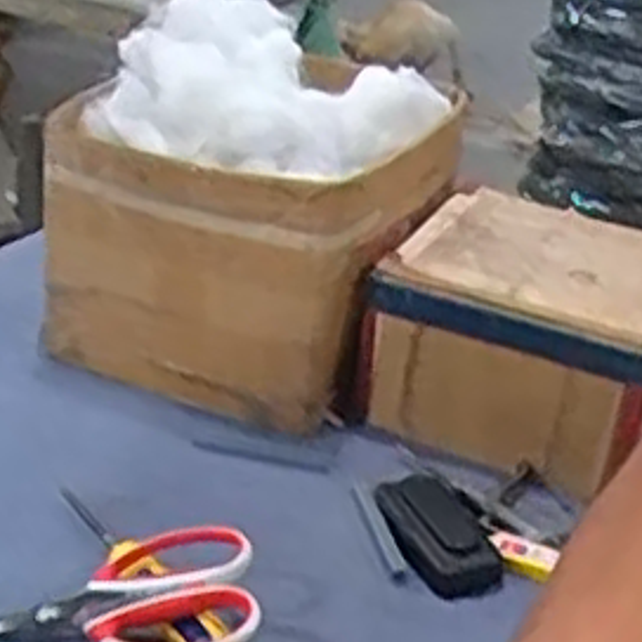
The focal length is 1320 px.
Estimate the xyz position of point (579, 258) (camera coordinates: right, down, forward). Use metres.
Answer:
(0.197, -0.048, 1.017)

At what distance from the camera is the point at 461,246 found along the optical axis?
100.1 centimetres

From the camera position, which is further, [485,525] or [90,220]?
[90,220]

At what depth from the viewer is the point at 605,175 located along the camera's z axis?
2.283 m

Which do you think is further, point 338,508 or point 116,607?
point 338,508

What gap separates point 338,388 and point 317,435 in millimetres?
38

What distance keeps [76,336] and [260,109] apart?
22.0cm

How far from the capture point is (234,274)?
89.7cm

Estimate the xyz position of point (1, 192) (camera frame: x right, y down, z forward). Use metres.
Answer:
(-0.538, -0.216, 2.224)

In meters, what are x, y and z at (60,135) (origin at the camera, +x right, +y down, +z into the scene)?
(-0.193, -0.137, 0.980)

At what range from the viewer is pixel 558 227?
1.070 metres

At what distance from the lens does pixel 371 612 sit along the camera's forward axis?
31.65 inches

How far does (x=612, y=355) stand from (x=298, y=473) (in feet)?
0.753

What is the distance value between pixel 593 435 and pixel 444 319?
0.131 meters

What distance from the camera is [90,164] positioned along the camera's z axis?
0.955m

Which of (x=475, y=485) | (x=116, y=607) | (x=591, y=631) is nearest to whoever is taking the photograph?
(x=591, y=631)

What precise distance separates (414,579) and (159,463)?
20.3 cm

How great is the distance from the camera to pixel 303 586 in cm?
81.6

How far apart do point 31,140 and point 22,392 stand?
1198mm

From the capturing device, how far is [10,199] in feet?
7.355

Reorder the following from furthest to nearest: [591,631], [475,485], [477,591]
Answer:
[475,485] → [477,591] → [591,631]

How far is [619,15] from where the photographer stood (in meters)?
2.272
